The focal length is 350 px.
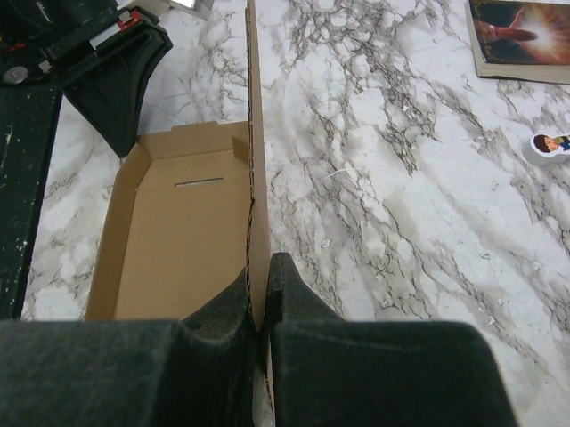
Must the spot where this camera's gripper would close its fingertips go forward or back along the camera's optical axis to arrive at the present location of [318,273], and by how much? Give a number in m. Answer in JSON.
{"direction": "forward", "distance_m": 0.164}

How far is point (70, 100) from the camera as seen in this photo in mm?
315

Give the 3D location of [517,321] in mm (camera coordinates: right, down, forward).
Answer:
(193, 89, 289)

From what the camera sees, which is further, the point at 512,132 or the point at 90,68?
the point at 512,132

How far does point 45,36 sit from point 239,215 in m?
0.38

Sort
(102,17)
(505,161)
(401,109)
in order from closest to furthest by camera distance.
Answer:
1. (102,17)
2. (505,161)
3. (401,109)

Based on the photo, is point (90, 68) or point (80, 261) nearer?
point (90, 68)

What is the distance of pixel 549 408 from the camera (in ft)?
0.85

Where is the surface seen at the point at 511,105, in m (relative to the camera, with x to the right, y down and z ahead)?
(0.258, -0.126, 0.397)

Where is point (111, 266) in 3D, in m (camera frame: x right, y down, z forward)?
(-0.147, 0.043, 0.293)

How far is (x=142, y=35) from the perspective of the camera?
29.6 cm

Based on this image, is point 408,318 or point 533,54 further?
point 533,54

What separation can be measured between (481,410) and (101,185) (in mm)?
395

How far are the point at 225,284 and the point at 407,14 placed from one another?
43.7 cm

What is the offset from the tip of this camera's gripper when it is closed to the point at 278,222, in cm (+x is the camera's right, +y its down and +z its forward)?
(-0.1, -1.1, 18.7)

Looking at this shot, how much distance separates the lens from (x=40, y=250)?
1.080 feet

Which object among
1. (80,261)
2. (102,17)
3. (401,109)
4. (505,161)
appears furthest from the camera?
(401,109)

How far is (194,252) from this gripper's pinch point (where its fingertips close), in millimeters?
174

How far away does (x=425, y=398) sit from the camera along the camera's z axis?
1.17 inches

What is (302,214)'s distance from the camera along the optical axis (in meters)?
0.34

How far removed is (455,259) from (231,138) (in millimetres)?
248

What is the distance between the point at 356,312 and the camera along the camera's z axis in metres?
0.30

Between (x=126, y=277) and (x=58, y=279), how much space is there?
0.07 metres

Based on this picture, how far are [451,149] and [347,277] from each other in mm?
186

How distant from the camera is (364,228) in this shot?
13.06 inches

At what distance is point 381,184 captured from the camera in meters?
0.35

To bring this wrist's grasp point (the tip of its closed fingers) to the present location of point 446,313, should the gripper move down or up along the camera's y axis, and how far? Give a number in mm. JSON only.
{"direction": "down", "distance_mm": 65}
